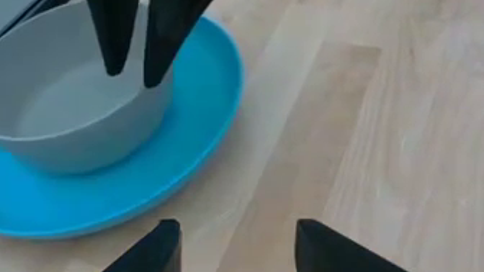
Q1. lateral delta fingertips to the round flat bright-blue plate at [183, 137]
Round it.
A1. left: 2 cm

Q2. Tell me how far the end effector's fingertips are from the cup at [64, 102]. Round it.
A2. approximately 33 cm

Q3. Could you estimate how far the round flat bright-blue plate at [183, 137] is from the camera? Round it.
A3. approximately 35 cm

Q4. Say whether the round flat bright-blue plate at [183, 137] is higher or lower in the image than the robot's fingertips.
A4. higher

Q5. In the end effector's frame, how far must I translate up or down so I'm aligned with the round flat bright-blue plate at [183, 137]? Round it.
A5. down: 5 cm

